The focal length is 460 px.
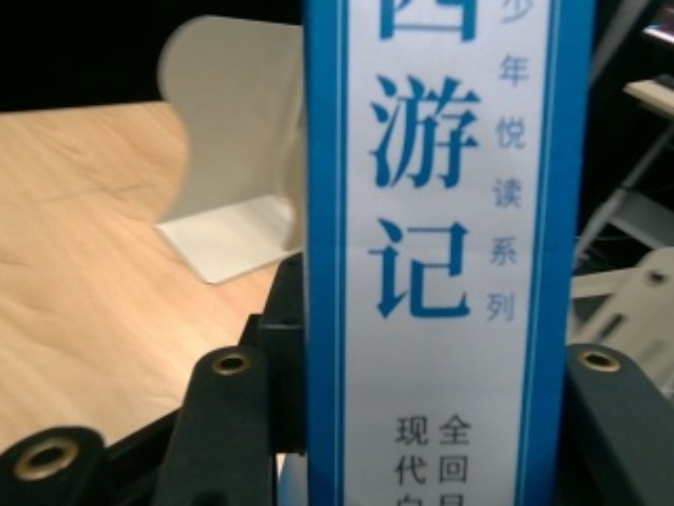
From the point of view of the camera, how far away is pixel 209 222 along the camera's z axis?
1.380ft

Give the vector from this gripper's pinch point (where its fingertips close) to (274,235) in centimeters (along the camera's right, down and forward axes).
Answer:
(-6.9, -2.3, 32.0)

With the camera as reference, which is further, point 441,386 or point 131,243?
point 131,243

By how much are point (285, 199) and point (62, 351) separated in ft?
0.84

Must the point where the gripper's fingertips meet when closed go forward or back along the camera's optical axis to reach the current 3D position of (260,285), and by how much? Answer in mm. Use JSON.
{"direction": "forward", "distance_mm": 268}

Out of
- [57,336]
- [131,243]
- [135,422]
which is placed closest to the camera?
[135,422]

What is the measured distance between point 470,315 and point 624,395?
0.03m

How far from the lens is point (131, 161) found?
46.4cm

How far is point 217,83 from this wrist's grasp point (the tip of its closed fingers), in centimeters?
29.9

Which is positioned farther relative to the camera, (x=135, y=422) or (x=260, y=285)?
(x=260, y=285)

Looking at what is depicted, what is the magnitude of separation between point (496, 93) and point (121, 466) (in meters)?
0.07

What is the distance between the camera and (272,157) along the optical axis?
44.9 centimetres

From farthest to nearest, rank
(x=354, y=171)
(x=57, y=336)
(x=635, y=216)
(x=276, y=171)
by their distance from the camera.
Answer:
1. (x=635, y=216)
2. (x=276, y=171)
3. (x=57, y=336)
4. (x=354, y=171)

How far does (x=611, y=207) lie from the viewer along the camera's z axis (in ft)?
5.24

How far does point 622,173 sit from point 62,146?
5.558 ft

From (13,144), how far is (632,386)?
520 millimetres

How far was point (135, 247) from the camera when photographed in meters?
0.38

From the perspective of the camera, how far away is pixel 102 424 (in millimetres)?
261

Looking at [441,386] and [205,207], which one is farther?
[205,207]

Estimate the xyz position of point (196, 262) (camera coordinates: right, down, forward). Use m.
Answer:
(-0.114, 0.008, 0.377)

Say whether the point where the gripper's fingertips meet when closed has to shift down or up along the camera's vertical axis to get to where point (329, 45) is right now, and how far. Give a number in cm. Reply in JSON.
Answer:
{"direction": "up", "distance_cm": 3.1}

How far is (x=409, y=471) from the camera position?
0.06m

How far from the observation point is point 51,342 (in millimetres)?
291

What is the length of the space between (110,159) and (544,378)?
0.48 metres

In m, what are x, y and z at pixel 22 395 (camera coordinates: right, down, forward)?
(-0.178, 0.081, 0.262)

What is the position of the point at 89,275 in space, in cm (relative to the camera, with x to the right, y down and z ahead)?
(-18.1, 1.6, 33.9)

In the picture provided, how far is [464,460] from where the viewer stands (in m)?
0.06
